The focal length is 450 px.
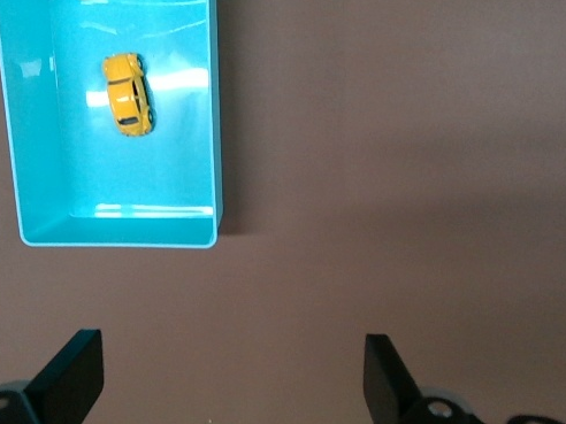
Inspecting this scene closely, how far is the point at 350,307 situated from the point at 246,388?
19.9 centimetres

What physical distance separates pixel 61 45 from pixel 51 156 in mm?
149

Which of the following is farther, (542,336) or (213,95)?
(542,336)

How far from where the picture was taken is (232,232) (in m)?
0.61

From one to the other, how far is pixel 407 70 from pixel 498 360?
420mm

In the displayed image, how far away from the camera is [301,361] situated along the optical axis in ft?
2.15

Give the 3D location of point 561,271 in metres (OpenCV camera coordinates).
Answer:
(0.371, 0.079, 0.612)

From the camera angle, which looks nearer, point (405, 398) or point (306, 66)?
point (405, 398)

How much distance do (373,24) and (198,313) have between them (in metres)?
0.46

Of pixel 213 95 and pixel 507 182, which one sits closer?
pixel 213 95

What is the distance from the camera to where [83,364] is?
13.5 centimetres

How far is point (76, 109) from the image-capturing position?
58.3 cm

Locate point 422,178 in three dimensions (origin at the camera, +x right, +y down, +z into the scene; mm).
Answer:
(182, -44, 589)

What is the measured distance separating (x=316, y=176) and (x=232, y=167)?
11.2 centimetres

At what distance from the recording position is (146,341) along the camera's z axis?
2.158ft

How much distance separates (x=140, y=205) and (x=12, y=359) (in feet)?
1.08

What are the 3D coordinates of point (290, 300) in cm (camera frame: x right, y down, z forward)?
(1.0, 12.4, 63.4)

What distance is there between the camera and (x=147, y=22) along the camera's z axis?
1.822ft

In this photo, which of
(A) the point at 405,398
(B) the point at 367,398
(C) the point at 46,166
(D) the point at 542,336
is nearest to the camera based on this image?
(A) the point at 405,398

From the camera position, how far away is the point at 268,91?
569 mm

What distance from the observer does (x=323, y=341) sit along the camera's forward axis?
648 mm

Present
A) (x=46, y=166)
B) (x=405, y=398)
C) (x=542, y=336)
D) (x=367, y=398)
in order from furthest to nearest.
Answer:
(x=542, y=336) > (x=46, y=166) > (x=367, y=398) > (x=405, y=398)

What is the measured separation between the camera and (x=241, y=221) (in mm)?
611
